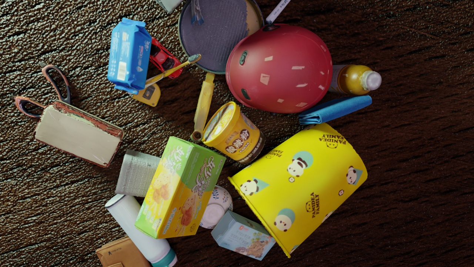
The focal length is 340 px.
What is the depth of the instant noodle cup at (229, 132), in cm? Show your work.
Opposite edges: (212, 116), (256, 156)
True size ≈ 14.3 cm
Size in pixels = sqrt((256 - 212)^2 + (156 - 116)^2) = 59 px
Distance = focal length * true size / size in pixels = 340 * 14.3 / 59 = 82.4 cm
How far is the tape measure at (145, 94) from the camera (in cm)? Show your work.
Opposite edges: (133, 98), (158, 85)
True size ≈ 6.6 cm
Size in pixels = sqrt((158 - 133)^2 + (98 - 85)^2) = 28 px
Distance = focal length * true size / size in pixels = 340 * 6.6 / 28 = 80.1 cm
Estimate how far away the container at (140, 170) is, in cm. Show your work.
Opposite edges: (143, 153), (132, 195)
True size ≈ 10.4 cm
Size in pixels = sqrt((143 - 132)^2 + (195 - 153)^2) = 43 px
Distance = focal length * true size / size in pixels = 340 * 10.4 / 43 = 82.2 cm
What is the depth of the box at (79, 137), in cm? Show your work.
Opposite edges: (40, 116), (117, 148)
True size ≈ 18.4 cm
Size in pixels = sqrt((117 - 40)^2 + (148 - 116)^2) = 83 px
Distance = focal length * true size / size in pixels = 340 * 18.4 / 83 = 75.4 cm
